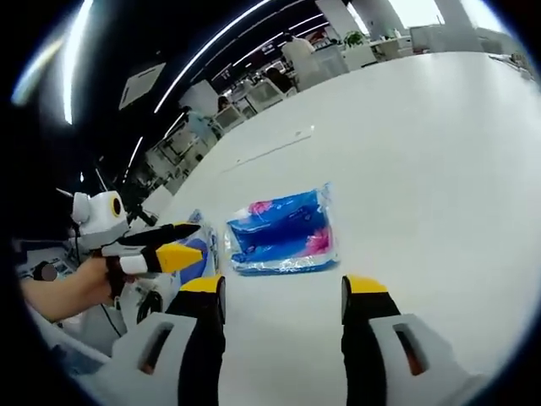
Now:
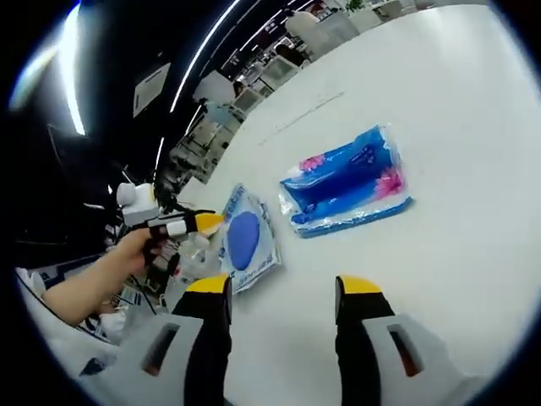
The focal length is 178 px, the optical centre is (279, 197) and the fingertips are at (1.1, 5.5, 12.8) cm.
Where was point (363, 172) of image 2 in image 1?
[298, 228]
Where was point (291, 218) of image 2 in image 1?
[231, 256]
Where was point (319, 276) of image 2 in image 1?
[254, 312]
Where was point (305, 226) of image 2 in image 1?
[243, 265]
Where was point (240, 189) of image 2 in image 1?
[197, 216]
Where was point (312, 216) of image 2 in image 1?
[249, 257]
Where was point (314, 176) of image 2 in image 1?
[257, 222]
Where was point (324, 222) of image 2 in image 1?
[258, 265]
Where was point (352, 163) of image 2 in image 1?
[288, 219]
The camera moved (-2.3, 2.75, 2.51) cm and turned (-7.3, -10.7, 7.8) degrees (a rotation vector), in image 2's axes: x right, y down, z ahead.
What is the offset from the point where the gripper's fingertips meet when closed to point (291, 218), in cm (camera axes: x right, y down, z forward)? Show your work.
Match in image 1: (231, 256)
Lens distortion: too large to triangulate
Estimated depth ≈ 19.7 cm
Right of the camera = (x - centre x) · depth / focal length = (291 - 279) · 19.7 / 178 = 1.3 cm
Down from the camera = (y - centre y) · depth / focal length = (218 - 197) · 19.7 / 178 = 2.3 cm
Offset = (right, down, depth) - fingertips = (1.3, 2.3, 19.7) - (1.1, 5.5, 12.8) = (0.2, -3.2, 6.9) cm
Is that point where the fingertips would close? no
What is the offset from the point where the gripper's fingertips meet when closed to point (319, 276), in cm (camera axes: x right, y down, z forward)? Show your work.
Match in image 1: (254, 312)
Lens distortion: too large to triangulate
Estimated depth ≈ 15.0 cm
Right of the camera ≈ 3.7 cm
Down from the camera ≈ 7.3 cm
Offset = (right, down, depth) - fingertips = (3.7, 7.3, 15.0) - (1.1, 5.5, 12.8) = (2.6, 1.8, 2.2) cm
Is that point where the fingertips would close? no
